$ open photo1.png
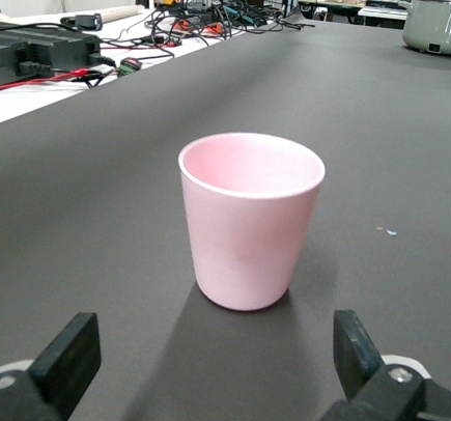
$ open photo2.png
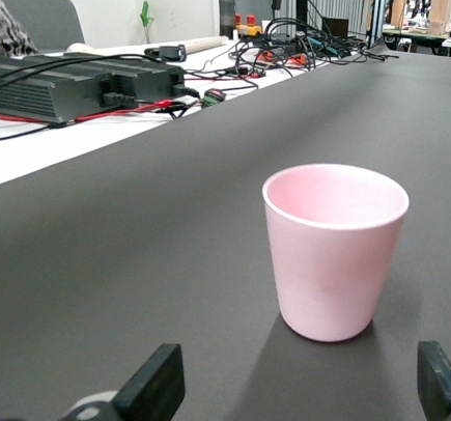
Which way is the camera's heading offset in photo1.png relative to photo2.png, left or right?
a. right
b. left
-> a
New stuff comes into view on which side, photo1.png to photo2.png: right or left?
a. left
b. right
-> a
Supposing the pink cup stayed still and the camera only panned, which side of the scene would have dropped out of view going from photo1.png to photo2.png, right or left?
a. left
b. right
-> b
